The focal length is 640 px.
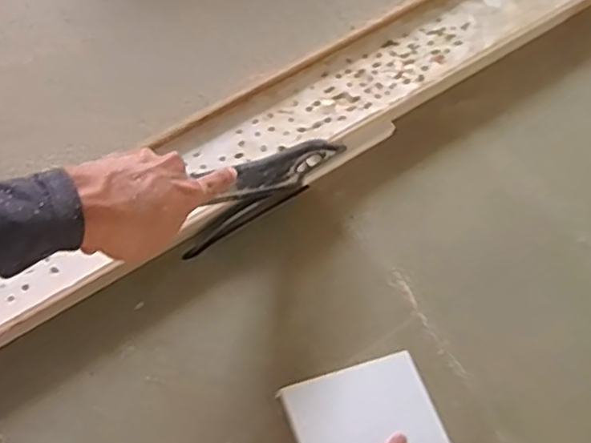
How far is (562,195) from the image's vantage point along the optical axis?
0.738 meters

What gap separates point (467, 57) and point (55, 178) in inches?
22.04

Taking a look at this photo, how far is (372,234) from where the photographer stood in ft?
2.278

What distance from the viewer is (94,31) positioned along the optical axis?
75.2 cm

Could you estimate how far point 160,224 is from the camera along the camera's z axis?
0.420 metres

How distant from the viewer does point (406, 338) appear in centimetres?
65.8

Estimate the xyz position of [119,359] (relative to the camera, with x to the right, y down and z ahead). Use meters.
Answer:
(-0.171, 0.133, 0.601)

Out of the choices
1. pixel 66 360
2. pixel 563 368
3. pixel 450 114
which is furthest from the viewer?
pixel 450 114

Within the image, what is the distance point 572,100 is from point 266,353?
459 millimetres

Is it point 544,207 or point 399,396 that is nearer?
point 399,396

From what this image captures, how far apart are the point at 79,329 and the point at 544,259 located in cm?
47.4

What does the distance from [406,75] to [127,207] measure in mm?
459

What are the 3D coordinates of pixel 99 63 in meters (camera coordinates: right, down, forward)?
(-0.239, -0.193, 0.737)

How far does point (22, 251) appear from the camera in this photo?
0.366 m

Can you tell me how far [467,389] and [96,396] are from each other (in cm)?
34.9

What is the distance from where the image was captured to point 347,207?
0.704 meters

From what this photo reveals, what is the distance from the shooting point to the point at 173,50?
750 millimetres

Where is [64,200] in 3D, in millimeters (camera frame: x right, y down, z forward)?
(-142, -13, 373)

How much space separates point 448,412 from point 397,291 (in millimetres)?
118

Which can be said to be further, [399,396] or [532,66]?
[532,66]

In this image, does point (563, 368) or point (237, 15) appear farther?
point (237, 15)

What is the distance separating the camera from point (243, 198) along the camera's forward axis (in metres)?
0.640

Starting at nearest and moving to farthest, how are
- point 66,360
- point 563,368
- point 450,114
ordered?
point 66,360 → point 563,368 → point 450,114
